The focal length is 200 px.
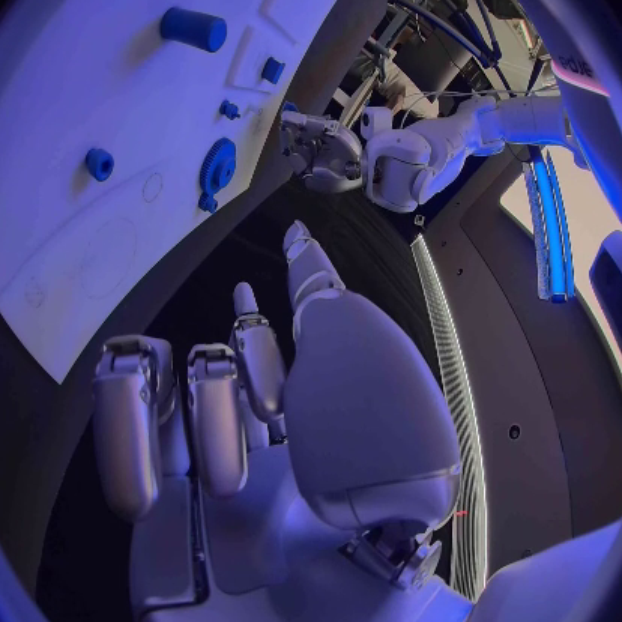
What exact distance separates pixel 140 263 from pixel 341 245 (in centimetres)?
136.1

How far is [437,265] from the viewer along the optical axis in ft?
6.972

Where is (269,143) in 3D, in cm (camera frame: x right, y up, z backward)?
(-8.0, 27.2, -35.3)

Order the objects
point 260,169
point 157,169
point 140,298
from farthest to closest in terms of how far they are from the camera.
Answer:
point 260,169 → point 140,298 → point 157,169

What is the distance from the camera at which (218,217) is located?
13.20 inches

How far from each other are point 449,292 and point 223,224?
2171 millimetres

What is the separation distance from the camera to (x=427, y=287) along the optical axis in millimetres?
2111

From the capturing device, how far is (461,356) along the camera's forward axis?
1434 mm

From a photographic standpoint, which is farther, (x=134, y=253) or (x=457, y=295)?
(x=457, y=295)

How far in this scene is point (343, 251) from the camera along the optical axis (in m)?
1.401

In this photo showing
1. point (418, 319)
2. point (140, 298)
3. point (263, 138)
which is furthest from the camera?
point (418, 319)

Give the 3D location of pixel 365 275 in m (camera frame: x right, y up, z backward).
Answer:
(0.398, 0.207, -1.440)

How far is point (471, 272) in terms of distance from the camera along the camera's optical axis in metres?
1.697

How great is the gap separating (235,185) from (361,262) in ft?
4.227

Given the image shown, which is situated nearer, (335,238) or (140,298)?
(140,298)

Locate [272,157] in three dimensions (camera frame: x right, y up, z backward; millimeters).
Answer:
(-86, 289, -419)

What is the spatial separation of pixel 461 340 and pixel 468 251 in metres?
0.890

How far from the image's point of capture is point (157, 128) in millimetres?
100

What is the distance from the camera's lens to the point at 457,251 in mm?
1955

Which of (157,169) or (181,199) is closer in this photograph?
(157,169)

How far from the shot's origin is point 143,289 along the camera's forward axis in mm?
207

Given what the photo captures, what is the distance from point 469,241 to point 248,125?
99.62 inches

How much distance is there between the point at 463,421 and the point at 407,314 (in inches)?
32.43
